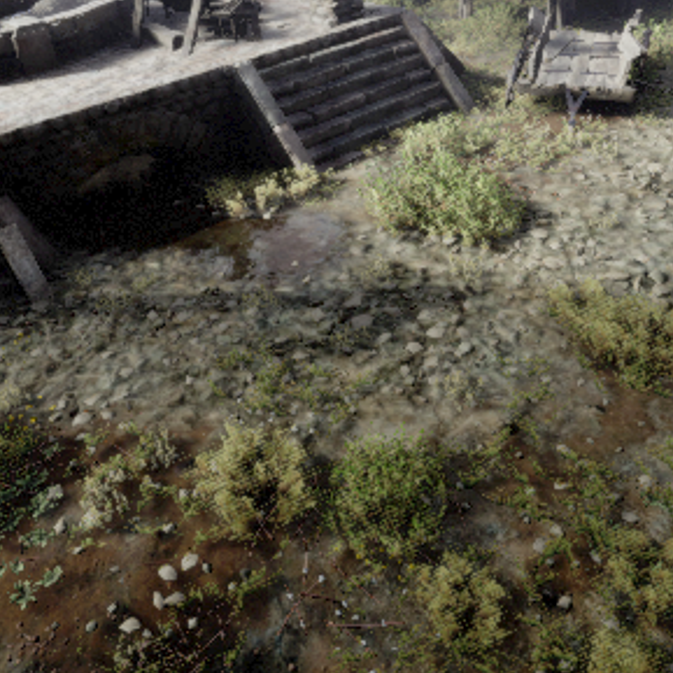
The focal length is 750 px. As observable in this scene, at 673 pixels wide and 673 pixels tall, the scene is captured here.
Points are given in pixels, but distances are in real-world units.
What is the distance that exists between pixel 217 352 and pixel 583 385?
3669mm

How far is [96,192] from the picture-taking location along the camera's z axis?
11.6 metres

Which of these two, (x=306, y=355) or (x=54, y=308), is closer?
(x=306, y=355)

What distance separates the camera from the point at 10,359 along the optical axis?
8.22 m

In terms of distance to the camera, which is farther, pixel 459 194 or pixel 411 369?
pixel 459 194

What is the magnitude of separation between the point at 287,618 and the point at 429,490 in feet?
4.66

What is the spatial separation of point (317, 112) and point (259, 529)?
294 inches

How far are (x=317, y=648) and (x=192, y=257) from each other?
5.43 meters

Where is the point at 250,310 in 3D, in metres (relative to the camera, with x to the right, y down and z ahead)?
(-0.99, -0.34, 8.54)

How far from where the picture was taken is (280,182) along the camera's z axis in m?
11.1

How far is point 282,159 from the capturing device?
37.3 ft

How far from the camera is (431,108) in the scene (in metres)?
12.7

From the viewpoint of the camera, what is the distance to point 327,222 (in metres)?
10.1

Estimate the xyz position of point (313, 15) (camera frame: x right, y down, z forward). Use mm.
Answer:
(-437, -6036, 13185)

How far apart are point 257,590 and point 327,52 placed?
9104 millimetres

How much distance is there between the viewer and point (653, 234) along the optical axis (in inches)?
361

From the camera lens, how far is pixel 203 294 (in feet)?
29.3

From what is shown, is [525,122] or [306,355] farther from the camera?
[525,122]

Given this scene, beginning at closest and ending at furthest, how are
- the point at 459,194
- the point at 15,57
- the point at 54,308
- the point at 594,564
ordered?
the point at 594,564
the point at 54,308
the point at 459,194
the point at 15,57

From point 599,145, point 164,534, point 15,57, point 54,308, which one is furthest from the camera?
point 15,57

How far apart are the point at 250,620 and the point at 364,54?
978 cm

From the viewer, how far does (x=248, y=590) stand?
19.5 ft

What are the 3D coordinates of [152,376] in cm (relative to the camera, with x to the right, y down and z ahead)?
(-190, 36, 780)
